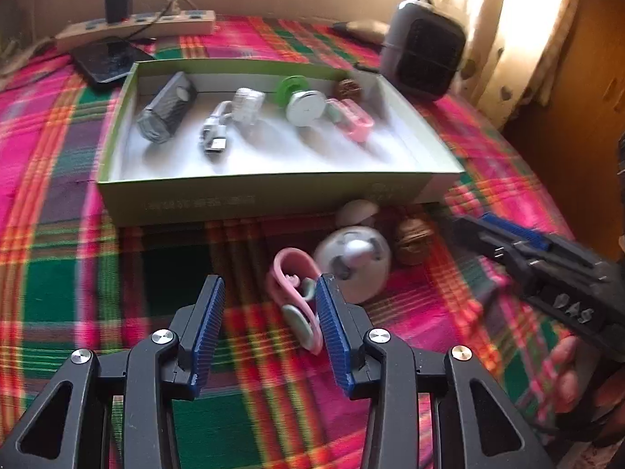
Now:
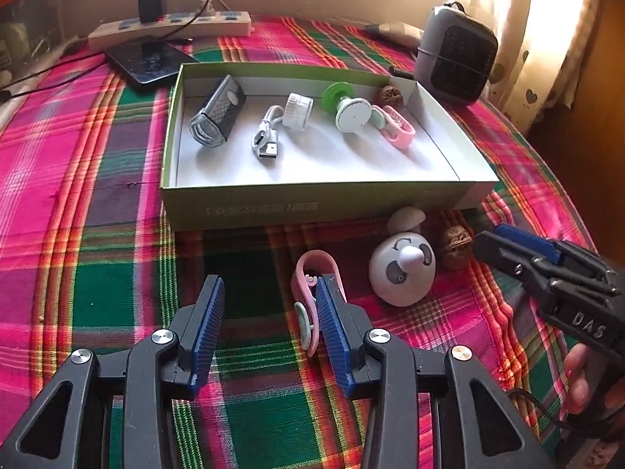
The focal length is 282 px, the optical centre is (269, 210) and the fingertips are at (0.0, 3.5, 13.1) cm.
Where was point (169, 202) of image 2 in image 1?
[107, 196]
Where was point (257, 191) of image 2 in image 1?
[198, 183]
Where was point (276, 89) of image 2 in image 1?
[230, 86]
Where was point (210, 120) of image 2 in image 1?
[156, 115]
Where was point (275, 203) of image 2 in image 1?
[216, 196]
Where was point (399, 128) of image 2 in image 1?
[356, 121]
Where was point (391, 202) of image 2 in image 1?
[343, 195]
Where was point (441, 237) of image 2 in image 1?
[396, 231]
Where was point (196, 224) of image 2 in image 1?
[136, 219]
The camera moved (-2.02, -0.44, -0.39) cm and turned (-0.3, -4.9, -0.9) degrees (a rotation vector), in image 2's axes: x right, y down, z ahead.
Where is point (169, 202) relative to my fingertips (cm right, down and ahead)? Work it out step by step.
Same point in image 1: (107, 196)
Lens distortion: too large to triangulate
Depth: about 13.1 cm
Right of the camera: about -4.9 cm
Down from the camera: about -0.4 cm
Offset = (right, down, depth) - fingertips = (-4.9, -0.4, 13.1) - (0.0, 3.5, 13.1) = (-4.9, -3.9, 0.0) cm
Between the fingers? no
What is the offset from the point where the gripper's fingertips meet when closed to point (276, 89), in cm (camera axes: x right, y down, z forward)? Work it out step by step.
Same point in image 1: (230, 86)
Lens distortion: too large to triangulate
Depth: about 24.5 cm
Right of the camera: about 0.6 cm
Down from the camera: about -11.2 cm
Offset = (right, down, depth) - fingertips = (0.6, -11.2, 24.5) - (0.0, 3.5, 13.1) = (0.6, -14.7, 11.4) cm
Between the fingers? no
